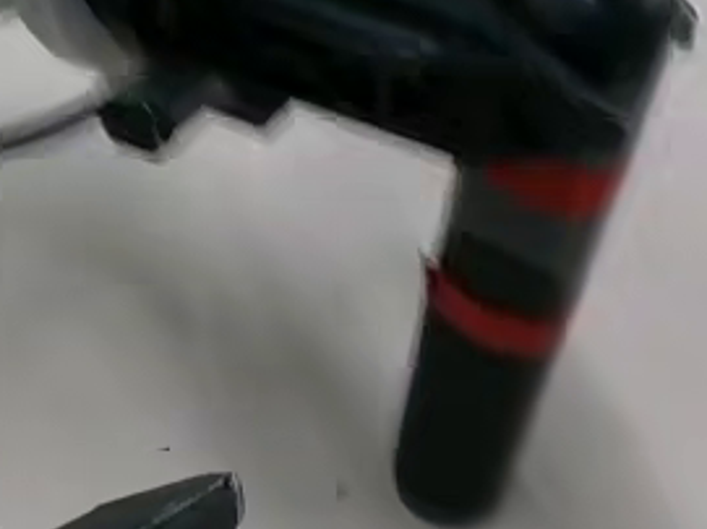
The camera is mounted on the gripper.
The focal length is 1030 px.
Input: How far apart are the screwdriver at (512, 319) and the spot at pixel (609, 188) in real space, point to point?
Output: 0.037 m
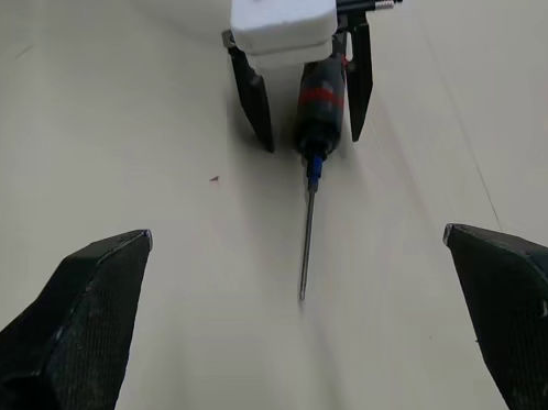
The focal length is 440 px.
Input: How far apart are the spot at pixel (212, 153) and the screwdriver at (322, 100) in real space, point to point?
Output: 0.084 m
